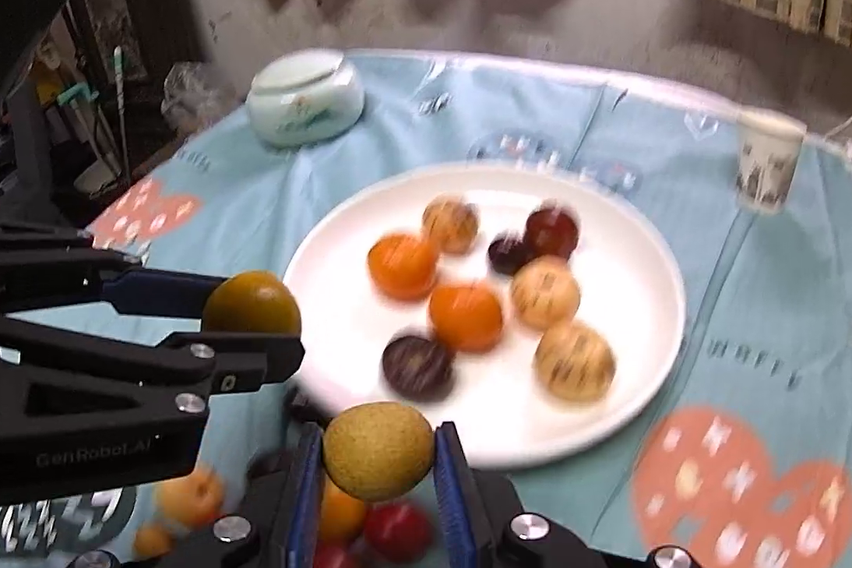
Taking the white oval plate at (512, 425) as reference, does the paper cup lie to the right or left of it in the picture?
a: right
b: left
a: right

If the robot picked up the small yellow fruit at (378, 449) and set it down at the yellow-orange tomato at (464, 312), would the object move farther from the camera or closer to the camera?
a: closer
b: farther
b: farther

In the photo, is the paper cup right or left of the yellow-orange tomato at (464, 312)?
a: left
b: right
b: right

Horizontally, relative to the white oval plate at (512, 425), is the small yellow fruit at (378, 449) left or right in the picture?
a: left
b: right
a: left

